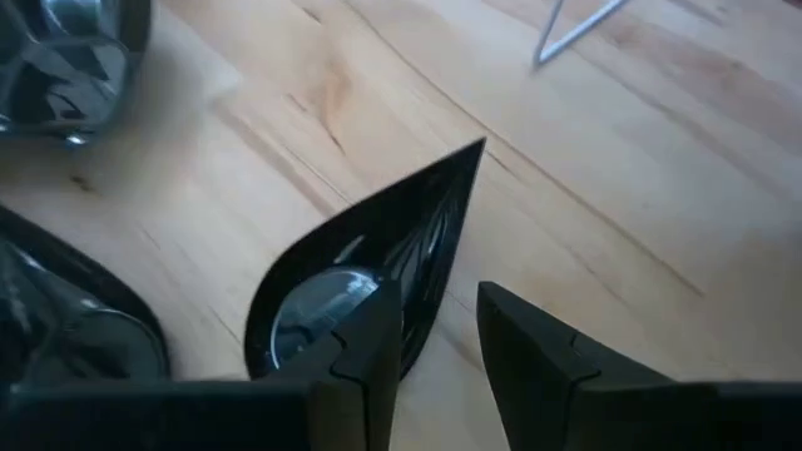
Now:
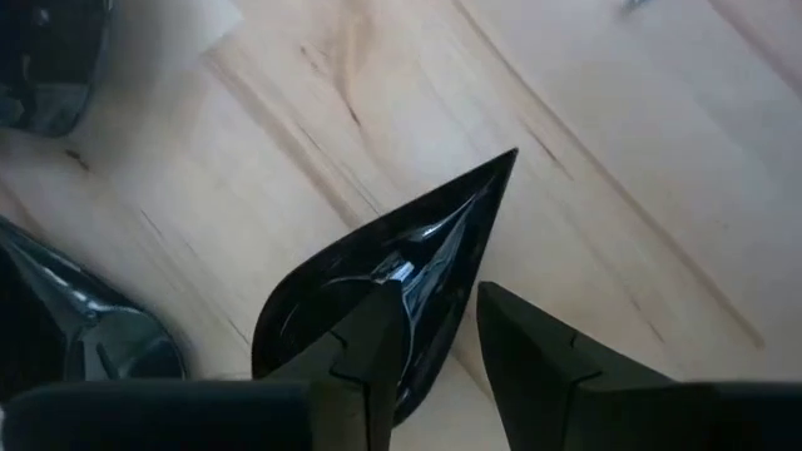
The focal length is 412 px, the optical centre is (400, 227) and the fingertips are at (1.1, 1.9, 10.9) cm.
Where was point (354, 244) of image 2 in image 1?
[337, 233]
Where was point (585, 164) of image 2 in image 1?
[531, 170]
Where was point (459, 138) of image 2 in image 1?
[423, 153]
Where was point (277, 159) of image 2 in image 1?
[268, 174]
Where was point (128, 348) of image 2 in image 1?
[107, 348]
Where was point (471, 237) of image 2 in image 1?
[449, 222]
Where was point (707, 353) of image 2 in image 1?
[660, 306]
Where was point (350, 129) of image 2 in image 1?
[331, 150]
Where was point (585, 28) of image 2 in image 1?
[510, 82]
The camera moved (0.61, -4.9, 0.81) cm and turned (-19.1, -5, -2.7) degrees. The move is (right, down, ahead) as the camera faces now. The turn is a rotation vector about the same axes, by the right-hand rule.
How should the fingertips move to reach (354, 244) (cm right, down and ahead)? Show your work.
In image 1: (337, 233)
Lens distortion: small
With the camera's turn undone = (337, 233) rotated by (19.1, 5, 2.7) degrees = (374, 89)
Disparity in y = 89 - 244 = -155 px
Pixels from centre = 89 - 227 = -138 px
Depth = (focal length * move down - pixels from centre * move ahead) / disparity = (412 * (-4.9) - (-138) * 0.81) / (-155) = (-2018.8 - (-111.78)) / (-155) = -1907.02 / (-155) = 12.3 cm
Right of the camera = (x - centre x) * depth / focal length = (354 - 400) * 12.3 / 412 = -1.4 cm
Down from the camera = (y - centre y) * depth / focal length = (244 - 227) * 12.3 / 412 = 0.5 cm
From the fingertips = (right, down, depth) - fingertips = (-1.4, 0.5, 12.3) - (1.1, 1.9, 10.9) = (-2.5, -1.4, 1.4) cm
Would closing now pinch that exact spot? no
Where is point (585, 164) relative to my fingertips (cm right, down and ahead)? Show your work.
In image 1: (531, 170)
Lens distortion: small
With the camera's turn undone = (531, 170) rotated by (19.1, 5, 2.7) degrees = (596, 21)
Disparity in y = 21 - 164 = -143 px
Pixels from centre = 21 - 227 = -206 px
Depth = (focal length * move down - pixels from centre * move ahead) / disparity = (412 * (-4.9) - (-206) * 0.81) / (-143) = (-2018.8 - (-166.86)) / (-143) = -1851.94 / (-143) = 13.0 cm
Right of the camera = (x - centre x) * depth / focal length = (585 - 400) * 13.0 / 412 = 5.8 cm
Down from the camera = (y - centre y) * depth / focal length = (164 - 227) * 13.0 / 412 = -2.0 cm
From the fingertips = (right, down, depth) - fingertips = (5.8, -2.0, 13.0) - (1.1, 1.9, 10.9) = (4.7, -3.9, 2.1) cm
Would closing now pinch that exact spot? no
